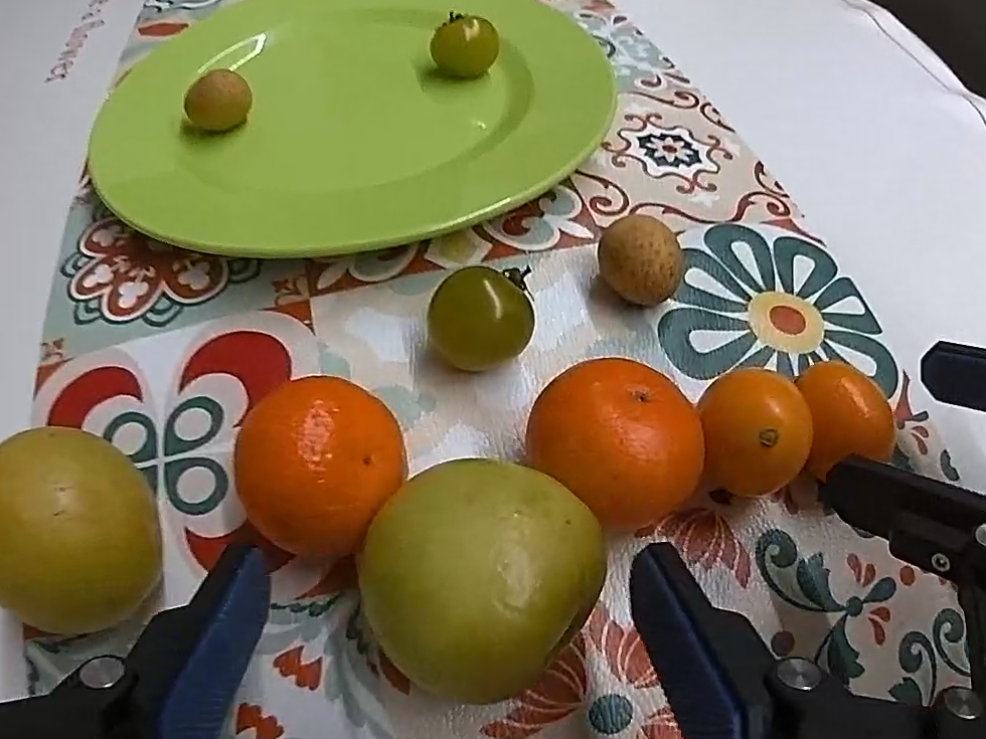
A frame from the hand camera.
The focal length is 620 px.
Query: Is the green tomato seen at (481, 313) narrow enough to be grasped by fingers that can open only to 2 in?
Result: yes
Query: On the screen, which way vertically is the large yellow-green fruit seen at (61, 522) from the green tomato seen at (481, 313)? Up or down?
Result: down
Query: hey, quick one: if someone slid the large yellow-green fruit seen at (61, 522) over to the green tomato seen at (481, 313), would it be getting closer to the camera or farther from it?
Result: farther
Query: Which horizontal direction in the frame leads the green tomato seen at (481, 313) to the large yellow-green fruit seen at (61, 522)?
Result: left
